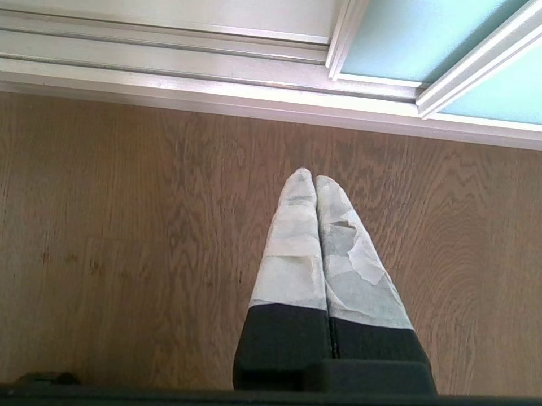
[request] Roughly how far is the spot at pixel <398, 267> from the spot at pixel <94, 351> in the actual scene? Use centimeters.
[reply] approximately 53 cm
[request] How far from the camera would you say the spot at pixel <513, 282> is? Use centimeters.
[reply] approximately 62 cm
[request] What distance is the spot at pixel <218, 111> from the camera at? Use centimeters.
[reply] approximately 61 cm
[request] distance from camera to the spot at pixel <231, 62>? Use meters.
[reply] approximately 0.54 m
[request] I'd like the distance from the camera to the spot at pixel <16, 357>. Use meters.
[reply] approximately 0.60 m
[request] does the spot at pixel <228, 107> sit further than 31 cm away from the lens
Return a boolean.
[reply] true
